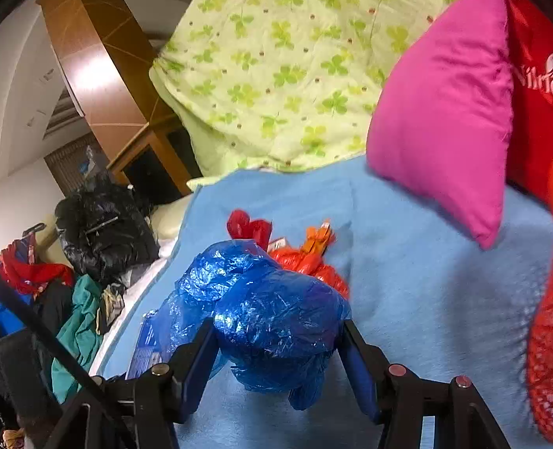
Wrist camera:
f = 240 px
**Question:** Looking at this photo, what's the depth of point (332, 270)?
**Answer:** Depth: 23.9 cm.

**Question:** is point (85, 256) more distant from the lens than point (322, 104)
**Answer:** Nope.

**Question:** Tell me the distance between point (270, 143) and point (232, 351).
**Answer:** approx 82.3 cm

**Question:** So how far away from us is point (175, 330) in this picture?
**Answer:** 12.0 cm.

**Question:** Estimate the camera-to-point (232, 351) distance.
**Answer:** I'd estimate 9.8 cm.

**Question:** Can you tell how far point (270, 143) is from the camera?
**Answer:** Estimated at 84.1 cm.

